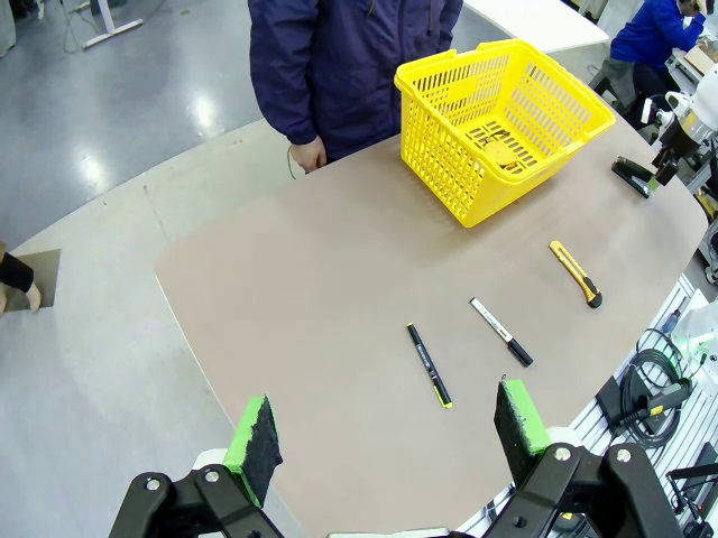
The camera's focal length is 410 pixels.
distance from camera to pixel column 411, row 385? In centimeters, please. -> Maybe 55.4 centimeters.
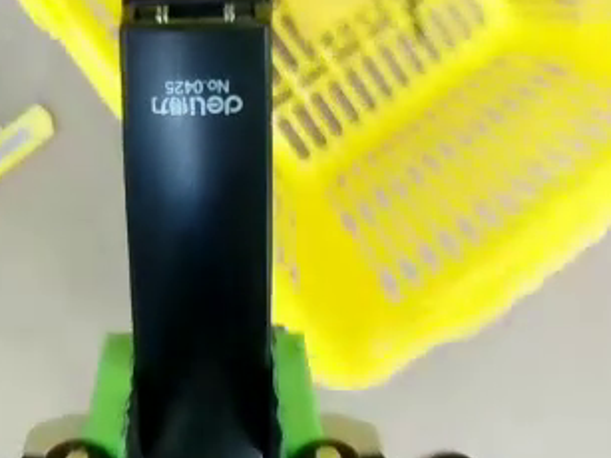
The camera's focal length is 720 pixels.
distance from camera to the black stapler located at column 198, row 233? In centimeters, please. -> Maybe 11.9 centimeters.
